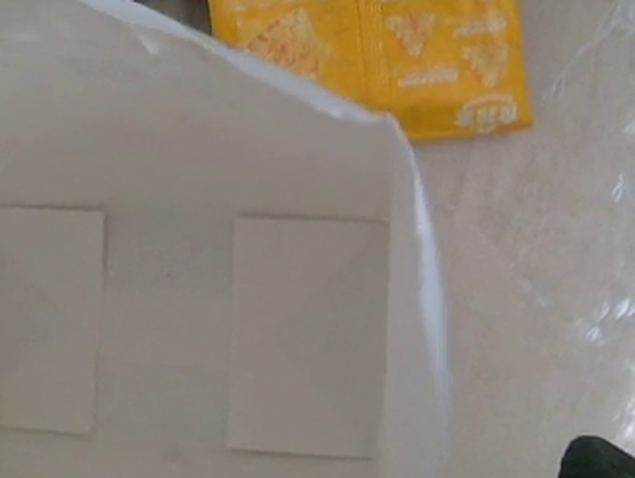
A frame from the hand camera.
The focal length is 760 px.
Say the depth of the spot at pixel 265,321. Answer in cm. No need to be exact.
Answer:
36 centimeters
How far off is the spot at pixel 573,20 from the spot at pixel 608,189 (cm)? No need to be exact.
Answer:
8 centimeters
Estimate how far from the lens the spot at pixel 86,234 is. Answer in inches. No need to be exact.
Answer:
14 inches
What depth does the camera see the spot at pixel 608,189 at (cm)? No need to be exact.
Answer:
35 centimeters
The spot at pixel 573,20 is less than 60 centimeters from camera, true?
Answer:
yes
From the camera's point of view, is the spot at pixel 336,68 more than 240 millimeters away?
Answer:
yes
